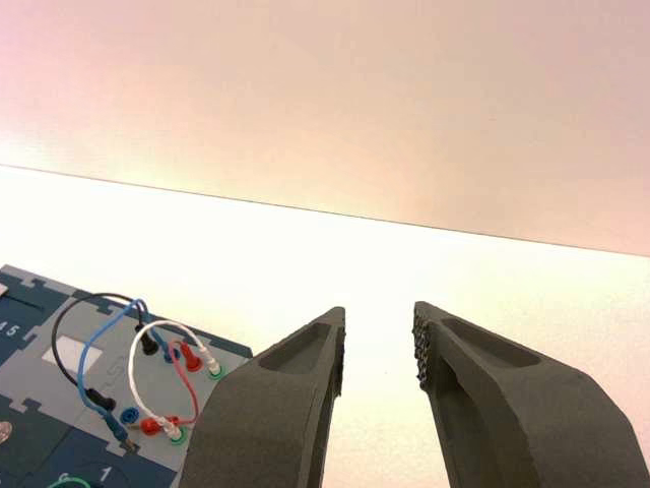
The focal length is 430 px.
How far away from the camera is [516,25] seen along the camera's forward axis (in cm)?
37.9

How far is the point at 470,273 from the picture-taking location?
20.32 inches

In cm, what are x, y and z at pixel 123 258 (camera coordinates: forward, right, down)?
(57.4, -25.8, 1.9)

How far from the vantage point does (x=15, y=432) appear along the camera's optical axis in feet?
1.160

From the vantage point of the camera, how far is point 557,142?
43.9 cm

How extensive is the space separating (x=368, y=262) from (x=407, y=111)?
188 mm

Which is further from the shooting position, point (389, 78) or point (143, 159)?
point (143, 159)

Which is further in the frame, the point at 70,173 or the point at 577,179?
the point at 70,173

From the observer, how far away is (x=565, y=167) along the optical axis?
1.486ft

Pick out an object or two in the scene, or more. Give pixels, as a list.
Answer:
- blue wire (80, 370)

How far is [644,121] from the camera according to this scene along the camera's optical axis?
0.402 meters

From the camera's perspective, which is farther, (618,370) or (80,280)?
(80,280)

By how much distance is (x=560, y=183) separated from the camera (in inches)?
18.42

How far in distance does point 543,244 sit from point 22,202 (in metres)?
0.748

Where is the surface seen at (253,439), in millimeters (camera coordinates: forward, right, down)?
(70, -11, 31)

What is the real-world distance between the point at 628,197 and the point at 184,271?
1.737 ft

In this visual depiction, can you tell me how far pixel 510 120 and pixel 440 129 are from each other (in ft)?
0.240

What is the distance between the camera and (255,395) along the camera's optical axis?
7.8 centimetres
